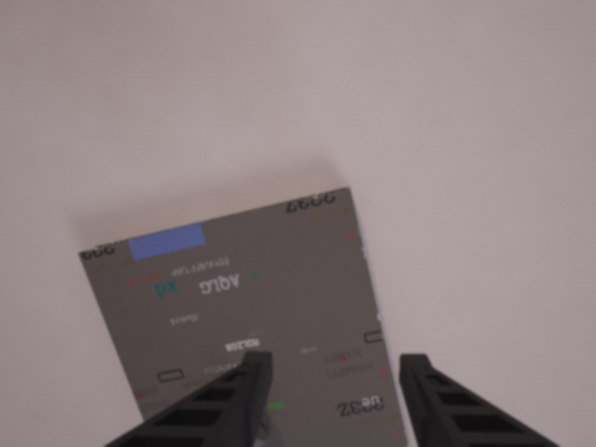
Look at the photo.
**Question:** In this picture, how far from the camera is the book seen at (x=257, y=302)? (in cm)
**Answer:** Close to 18.3 centimetres.

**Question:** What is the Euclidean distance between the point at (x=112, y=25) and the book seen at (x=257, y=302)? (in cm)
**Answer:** About 16.4 centimetres.

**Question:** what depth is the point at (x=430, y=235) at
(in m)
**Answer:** 0.176 metres, roughly.

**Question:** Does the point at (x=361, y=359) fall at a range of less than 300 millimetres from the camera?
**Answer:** Yes.

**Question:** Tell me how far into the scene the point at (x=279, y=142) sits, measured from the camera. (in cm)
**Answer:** It's about 17.8 centimetres away.

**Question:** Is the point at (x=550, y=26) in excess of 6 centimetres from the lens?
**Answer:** Yes.

